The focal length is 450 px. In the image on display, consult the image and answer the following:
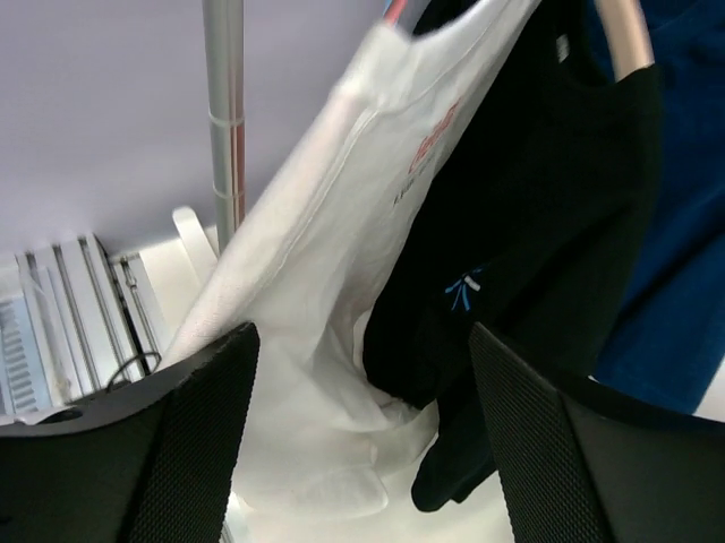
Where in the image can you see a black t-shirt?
(532,204)

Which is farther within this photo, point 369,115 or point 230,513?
point 230,513

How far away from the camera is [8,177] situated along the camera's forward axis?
459 mm

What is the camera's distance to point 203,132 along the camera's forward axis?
0.530m

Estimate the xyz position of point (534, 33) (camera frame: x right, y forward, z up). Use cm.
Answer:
(12.2, 32.1, 17.8)

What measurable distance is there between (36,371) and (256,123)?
378 millimetres

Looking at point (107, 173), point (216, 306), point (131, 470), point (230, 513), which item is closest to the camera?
point (131, 470)

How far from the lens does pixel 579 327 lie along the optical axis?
0.844 ft

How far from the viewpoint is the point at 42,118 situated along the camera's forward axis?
0.426 metres

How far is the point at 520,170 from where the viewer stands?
0.317 meters

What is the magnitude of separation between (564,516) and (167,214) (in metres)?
0.622

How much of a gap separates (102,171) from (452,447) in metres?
0.479

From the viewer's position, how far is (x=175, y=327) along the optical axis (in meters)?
0.528

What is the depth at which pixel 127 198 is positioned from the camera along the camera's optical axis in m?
0.555

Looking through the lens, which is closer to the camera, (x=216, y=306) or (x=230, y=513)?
(x=216, y=306)

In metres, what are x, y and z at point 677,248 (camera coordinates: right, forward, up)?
(0.221, 0.312, 0.020)

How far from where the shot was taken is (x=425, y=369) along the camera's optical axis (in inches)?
15.32

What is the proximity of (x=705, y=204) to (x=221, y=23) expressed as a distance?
31.5cm
